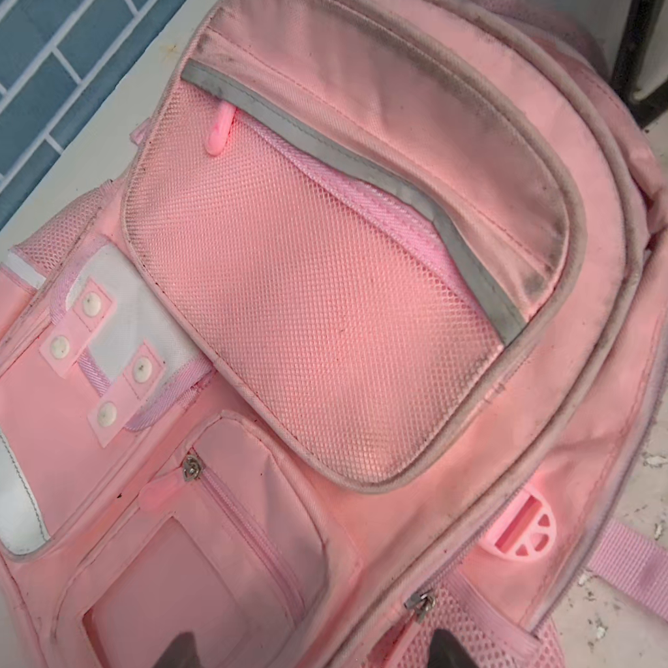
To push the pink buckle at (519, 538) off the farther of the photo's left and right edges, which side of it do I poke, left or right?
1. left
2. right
2. right
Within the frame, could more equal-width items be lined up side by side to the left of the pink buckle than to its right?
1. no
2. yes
2. yes
